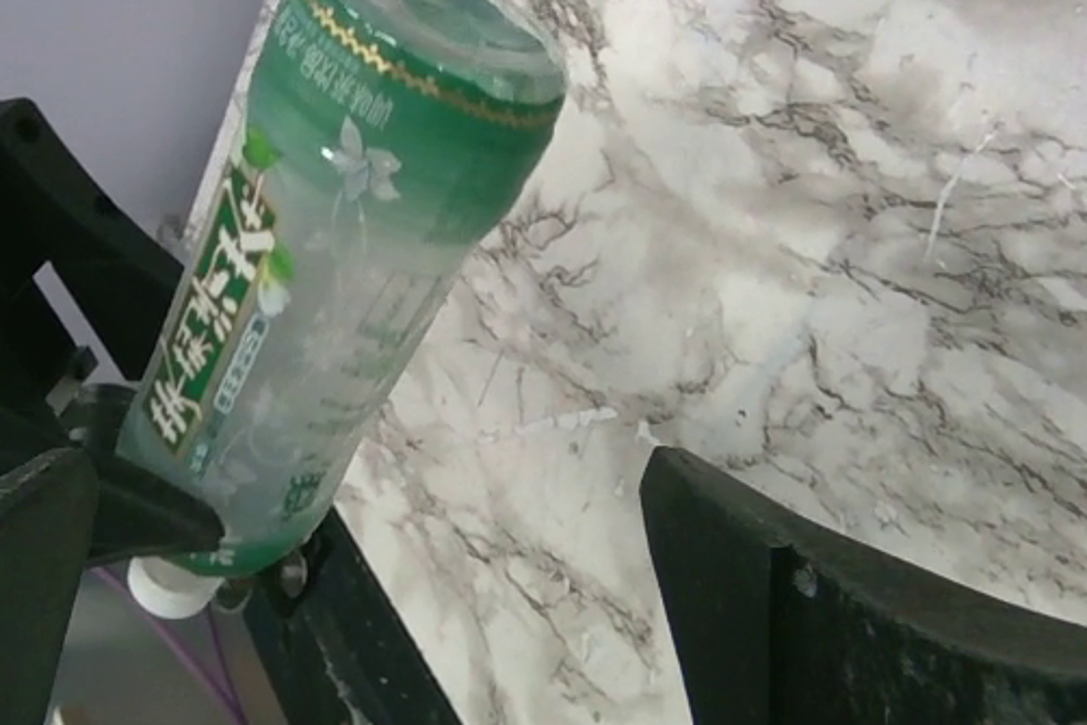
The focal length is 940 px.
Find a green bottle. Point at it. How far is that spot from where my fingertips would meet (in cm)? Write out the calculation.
Where the fingertips would meet: at (362, 464), depth ≈ 14.9 cm
Green bottle: at (408, 76), depth ≈ 17.4 cm
Forward = object depth − fingertip depth = 17.4 − 14.9 = 2.5 cm
Right of the fingertips ≈ 0.7 cm
Down from the fingertips ≈ -6.9 cm
Total distance = √(forward² + right² + down²) = √(2.5² + 0.7² + (-6.9)²) = 7.4 cm
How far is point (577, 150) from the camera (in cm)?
42.3
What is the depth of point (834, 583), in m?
0.089
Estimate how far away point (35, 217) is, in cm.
28.5
